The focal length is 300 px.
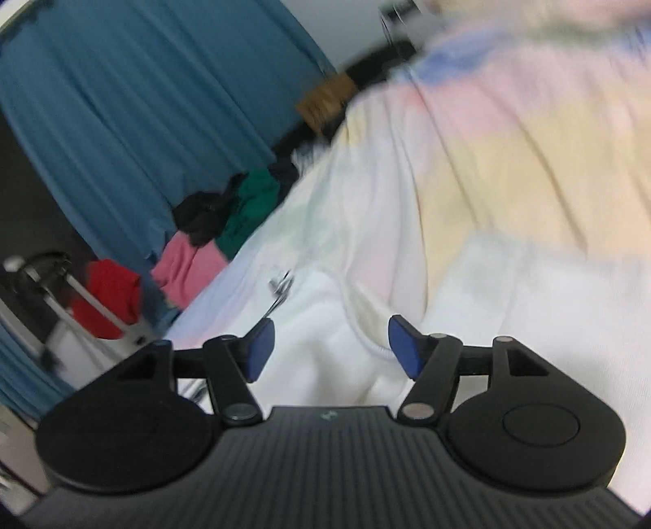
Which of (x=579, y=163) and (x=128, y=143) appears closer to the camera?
(x=579, y=163)

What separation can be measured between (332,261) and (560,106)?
0.328 metres

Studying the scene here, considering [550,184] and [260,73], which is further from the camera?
[260,73]

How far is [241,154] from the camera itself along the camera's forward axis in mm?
1307

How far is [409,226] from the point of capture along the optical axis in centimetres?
25.7

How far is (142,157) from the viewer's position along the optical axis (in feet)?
3.653

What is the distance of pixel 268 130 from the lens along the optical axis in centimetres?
132.3

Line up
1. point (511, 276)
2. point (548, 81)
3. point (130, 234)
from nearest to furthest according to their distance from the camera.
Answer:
1. point (511, 276)
2. point (548, 81)
3. point (130, 234)

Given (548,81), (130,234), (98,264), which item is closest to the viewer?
(548,81)

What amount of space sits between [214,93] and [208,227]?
2.167 feet

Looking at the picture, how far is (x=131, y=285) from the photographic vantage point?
0.988 meters

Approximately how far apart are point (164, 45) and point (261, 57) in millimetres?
484

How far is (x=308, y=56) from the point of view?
1.292 meters

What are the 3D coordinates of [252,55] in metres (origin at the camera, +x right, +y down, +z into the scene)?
(-0.380, -0.960, 1.170)

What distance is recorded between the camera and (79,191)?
99.1cm

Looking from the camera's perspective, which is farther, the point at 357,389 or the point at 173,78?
the point at 173,78

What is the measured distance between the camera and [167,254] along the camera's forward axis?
3.436ft

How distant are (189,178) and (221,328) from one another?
1.161 m

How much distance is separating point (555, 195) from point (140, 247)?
1.443m

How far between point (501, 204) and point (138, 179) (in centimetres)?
139.4

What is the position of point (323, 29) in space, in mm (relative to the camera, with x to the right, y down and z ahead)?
(-48, -1180, 1242)

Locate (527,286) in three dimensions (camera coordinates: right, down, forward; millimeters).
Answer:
(122, 18, 160)

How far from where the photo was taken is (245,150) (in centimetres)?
130.9
